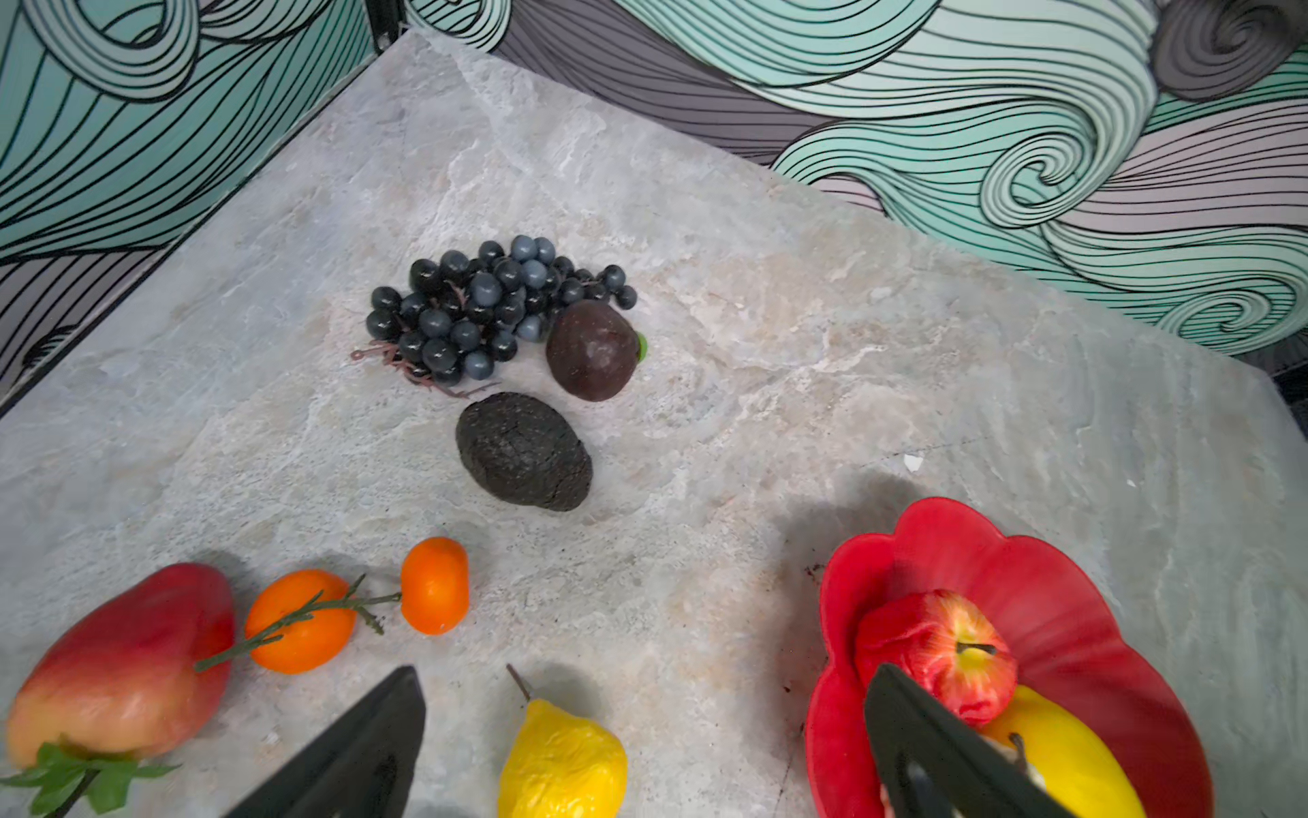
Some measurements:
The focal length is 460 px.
Query: How far should the jaws open to grab the rough avocado at pixel (524, 455)? No need to be exact.
Result: 7 cm
Query: what's the real distance the red apple at pixel (928, 632) to the bowl at pixel (947, 549)
No need to be exact.
Result: Somewhere around 9 cm.
Query: What's the camera's distance to the bowl? No need to be exact.
Result: I'd say 30 cm.
Query: In this picture, how far from the camera is the dark round fruit at pixel (383, 325)? No need to be exact.
Result: That's 28 cm.
